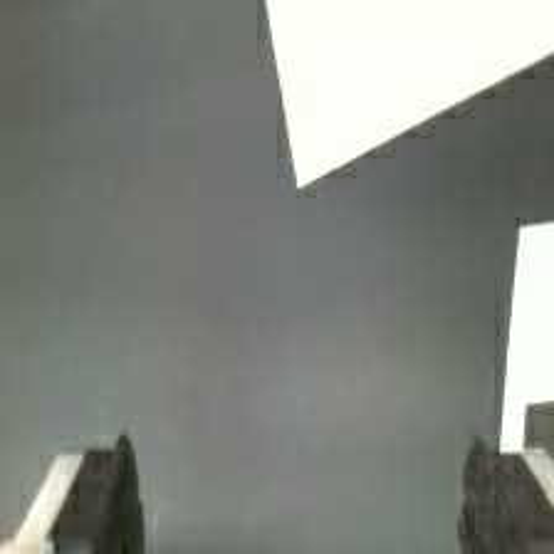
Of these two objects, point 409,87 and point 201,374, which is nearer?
point 409,87

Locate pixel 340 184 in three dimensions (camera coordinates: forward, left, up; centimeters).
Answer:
(16.9, -2.6, 2.2)

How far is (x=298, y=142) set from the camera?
164 millimetres

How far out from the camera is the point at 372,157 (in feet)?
0.545

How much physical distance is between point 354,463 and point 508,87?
0.119m

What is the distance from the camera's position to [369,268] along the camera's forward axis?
6.96 inches

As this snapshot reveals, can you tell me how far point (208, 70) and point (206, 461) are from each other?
0.355 feet

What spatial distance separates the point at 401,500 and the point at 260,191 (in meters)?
0.118

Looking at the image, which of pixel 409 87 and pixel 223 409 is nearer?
pixel 409 87

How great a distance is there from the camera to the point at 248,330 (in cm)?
18.3

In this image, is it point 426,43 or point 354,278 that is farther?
point 354,278

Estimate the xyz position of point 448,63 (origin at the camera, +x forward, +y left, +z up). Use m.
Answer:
(0.157, -0.067, 0.047)

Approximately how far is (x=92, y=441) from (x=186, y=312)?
0.064 m

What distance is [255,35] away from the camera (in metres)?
0.156

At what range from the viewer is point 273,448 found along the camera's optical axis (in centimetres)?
19.8

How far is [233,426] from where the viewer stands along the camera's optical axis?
0.638 ft

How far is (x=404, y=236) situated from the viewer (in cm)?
17.4

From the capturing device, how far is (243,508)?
8.08 inches

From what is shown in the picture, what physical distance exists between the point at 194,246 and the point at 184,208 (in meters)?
0.010

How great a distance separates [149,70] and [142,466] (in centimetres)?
11.0

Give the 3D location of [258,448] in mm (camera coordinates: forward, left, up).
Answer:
(198, 11, -50)
